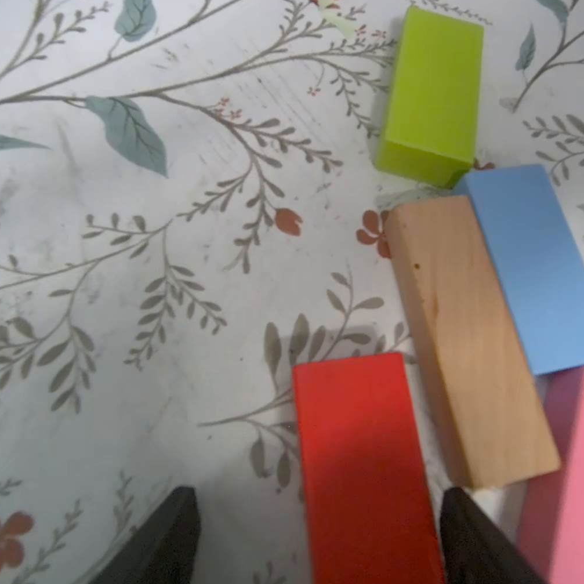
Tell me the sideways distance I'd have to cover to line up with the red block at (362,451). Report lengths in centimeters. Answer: 1.1 cm to the right.
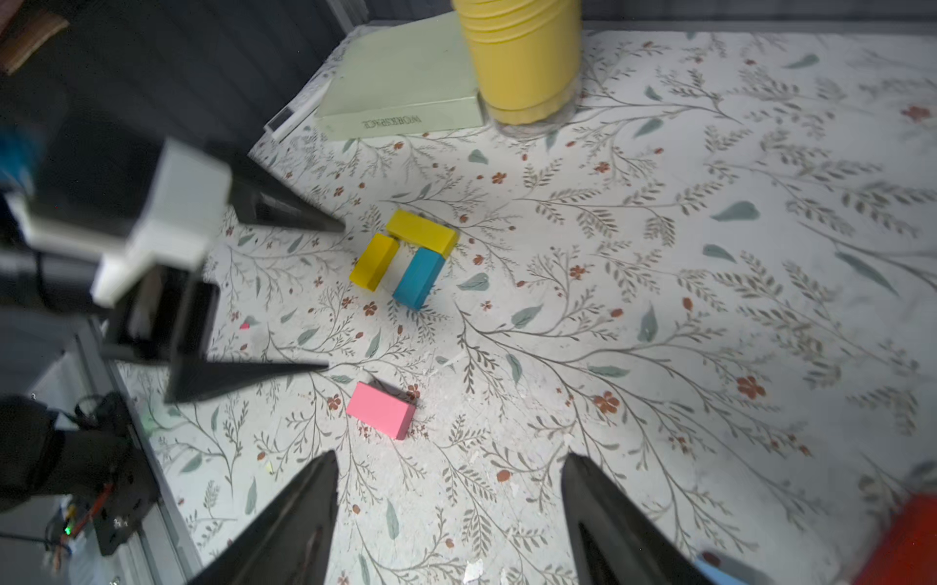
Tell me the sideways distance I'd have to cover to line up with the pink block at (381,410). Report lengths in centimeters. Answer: 6.7 cm to the left.
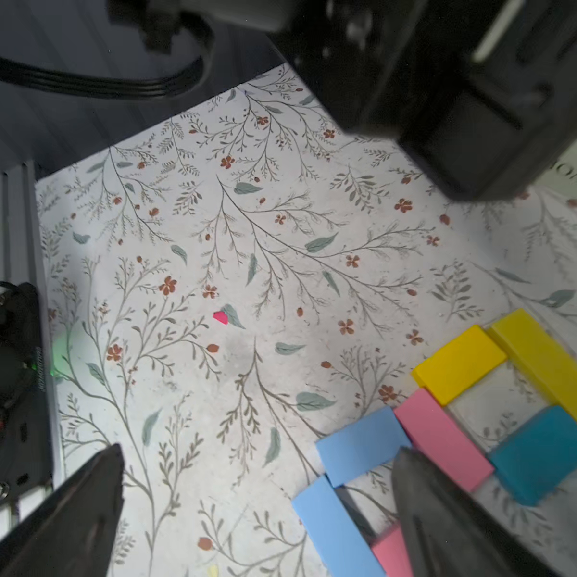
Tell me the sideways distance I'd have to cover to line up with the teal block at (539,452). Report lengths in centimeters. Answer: 17.7 cm to the right.
